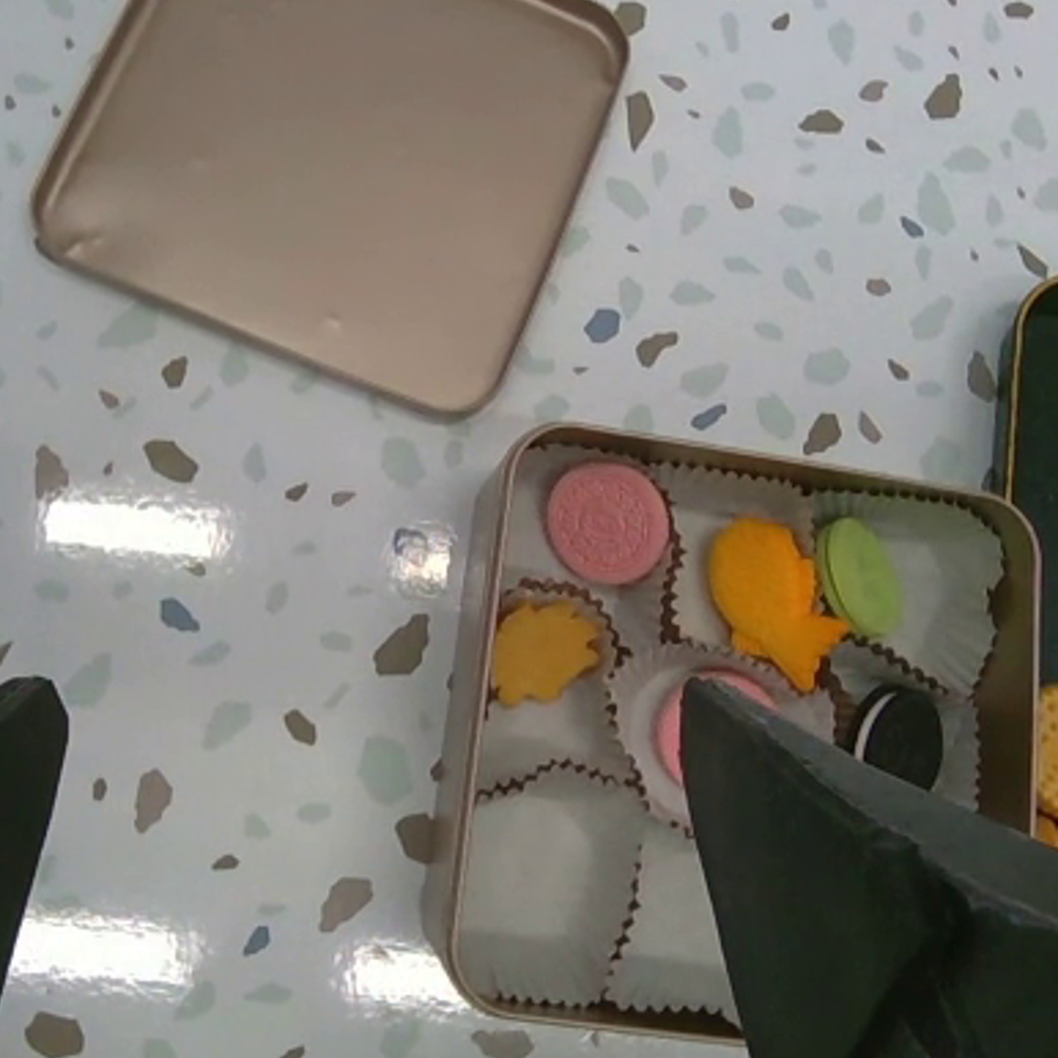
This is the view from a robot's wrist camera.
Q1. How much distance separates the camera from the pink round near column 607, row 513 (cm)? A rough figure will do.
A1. The pink round near column 607, row 513 sits about 37 cm away.

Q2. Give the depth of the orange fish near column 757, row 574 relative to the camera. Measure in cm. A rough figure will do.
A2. Depth: 37 cm.

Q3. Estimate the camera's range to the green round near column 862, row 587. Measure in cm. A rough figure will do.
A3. It's roughly 37 cm from the lens.

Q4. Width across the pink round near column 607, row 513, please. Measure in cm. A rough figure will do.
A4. I'd say 4 cm.

